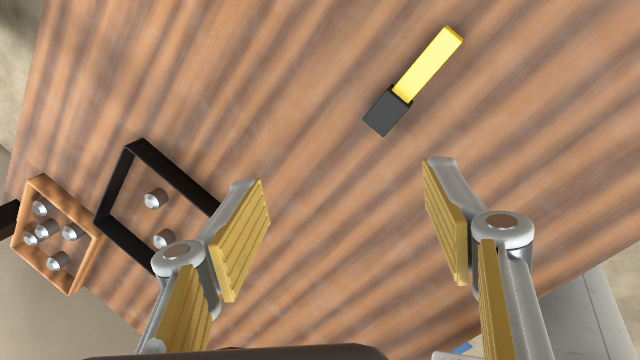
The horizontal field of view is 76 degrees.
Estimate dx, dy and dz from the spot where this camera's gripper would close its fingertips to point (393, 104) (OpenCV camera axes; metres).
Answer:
(0.079, -0.102, 0.319)

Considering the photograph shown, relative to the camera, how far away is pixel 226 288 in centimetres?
14.2

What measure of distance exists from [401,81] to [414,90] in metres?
0.019

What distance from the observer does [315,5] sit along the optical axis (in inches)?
20.10

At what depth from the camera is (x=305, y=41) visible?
1.751 ft

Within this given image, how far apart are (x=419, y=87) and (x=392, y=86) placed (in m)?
0.037

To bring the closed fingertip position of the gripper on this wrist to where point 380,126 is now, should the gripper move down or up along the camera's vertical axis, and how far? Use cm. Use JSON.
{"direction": "up", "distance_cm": 7.8}

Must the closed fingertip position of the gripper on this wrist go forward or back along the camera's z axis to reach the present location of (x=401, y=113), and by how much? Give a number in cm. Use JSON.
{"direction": "forward", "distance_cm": 32.0}

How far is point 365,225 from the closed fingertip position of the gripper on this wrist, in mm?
453

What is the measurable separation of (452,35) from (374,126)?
13.4cm

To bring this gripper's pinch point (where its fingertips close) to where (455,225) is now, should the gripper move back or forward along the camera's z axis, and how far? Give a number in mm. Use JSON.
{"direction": "back", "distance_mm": 46}

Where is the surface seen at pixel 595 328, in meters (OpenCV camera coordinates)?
(0.417, 0.225, 0.623)

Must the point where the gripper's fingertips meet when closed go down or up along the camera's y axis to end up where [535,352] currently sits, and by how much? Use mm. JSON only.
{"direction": "down", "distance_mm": 23}

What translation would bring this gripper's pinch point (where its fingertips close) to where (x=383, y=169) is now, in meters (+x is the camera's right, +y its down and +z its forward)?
(0.079, -0.027, 0.398)

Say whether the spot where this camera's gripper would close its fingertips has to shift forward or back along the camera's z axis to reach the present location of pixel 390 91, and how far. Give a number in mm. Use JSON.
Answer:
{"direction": "forward", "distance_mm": 317}

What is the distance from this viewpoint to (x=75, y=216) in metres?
0.811

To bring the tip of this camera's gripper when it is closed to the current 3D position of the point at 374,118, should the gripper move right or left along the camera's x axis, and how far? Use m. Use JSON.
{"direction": "right", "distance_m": 0.058}

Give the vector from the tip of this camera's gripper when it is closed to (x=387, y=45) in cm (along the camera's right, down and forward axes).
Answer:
(7.3, -17.6, 32.8)

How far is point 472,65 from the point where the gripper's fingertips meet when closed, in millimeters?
376

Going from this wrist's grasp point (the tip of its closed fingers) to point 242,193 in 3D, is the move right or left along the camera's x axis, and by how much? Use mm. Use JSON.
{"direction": "left", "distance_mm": 41}
